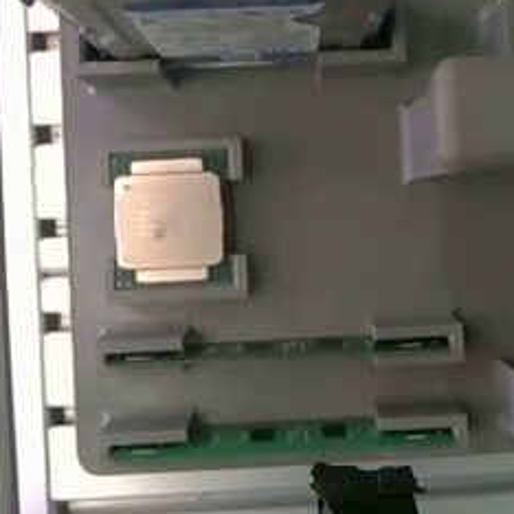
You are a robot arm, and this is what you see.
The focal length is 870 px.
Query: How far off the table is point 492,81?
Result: It's 14.6 centimeters up.
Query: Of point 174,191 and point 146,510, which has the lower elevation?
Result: It's point 146,510.
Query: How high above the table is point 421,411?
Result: Its height is 2.4 centimeters.
